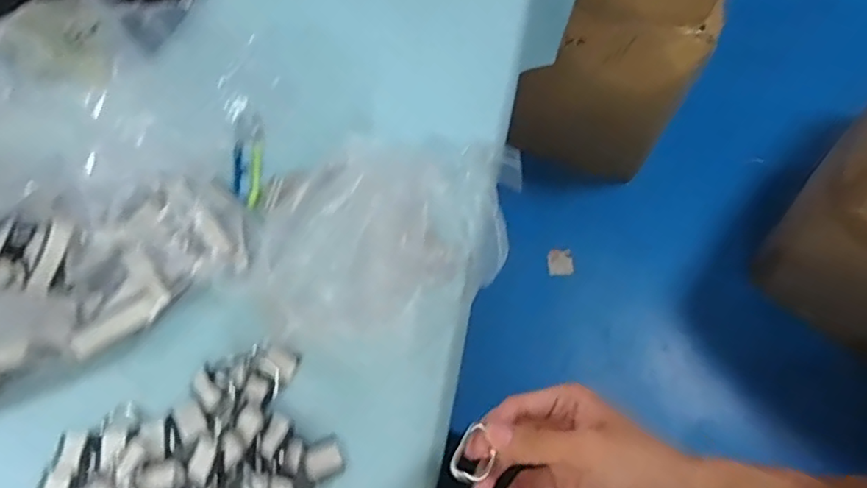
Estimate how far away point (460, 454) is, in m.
0.357
